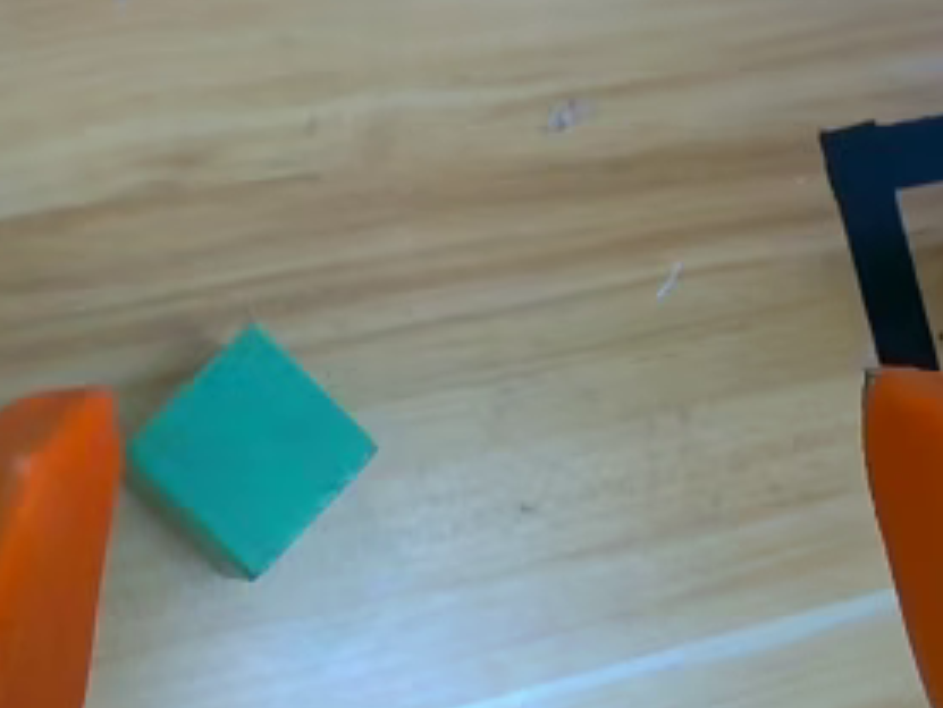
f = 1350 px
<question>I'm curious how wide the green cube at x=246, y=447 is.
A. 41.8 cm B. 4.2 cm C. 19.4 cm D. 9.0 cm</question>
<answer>B</answer>
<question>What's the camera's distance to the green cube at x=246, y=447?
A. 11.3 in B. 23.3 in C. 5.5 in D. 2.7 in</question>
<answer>A</answer>
